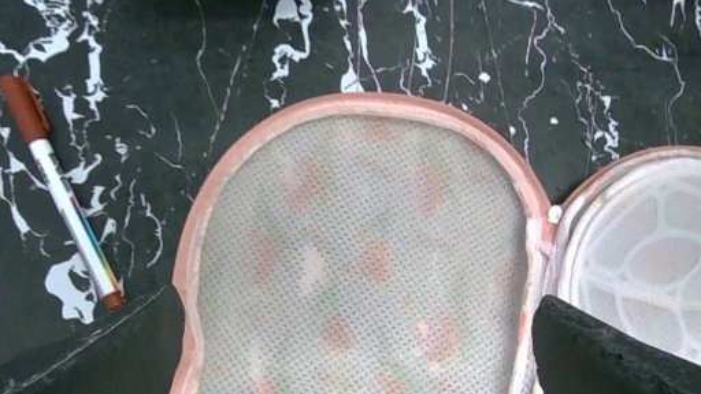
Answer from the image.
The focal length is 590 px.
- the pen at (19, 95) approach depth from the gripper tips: 177 mm.
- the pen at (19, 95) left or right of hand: Left.
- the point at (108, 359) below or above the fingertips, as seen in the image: Below.
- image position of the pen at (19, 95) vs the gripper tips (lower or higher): Higher.
